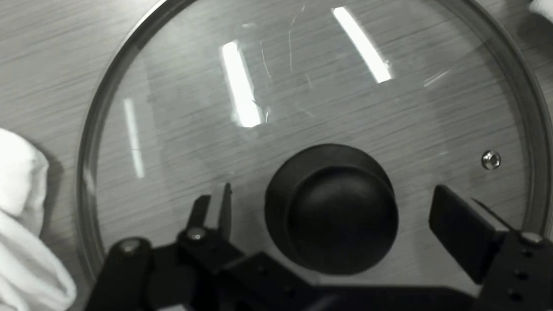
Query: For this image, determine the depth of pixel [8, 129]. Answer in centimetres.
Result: Approximately 18.8 cm.
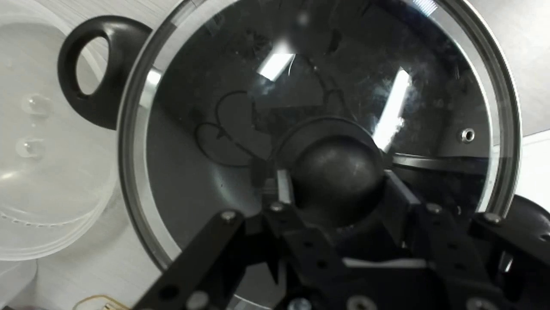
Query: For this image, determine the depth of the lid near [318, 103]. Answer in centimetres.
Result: Approximately 19.9 cm.
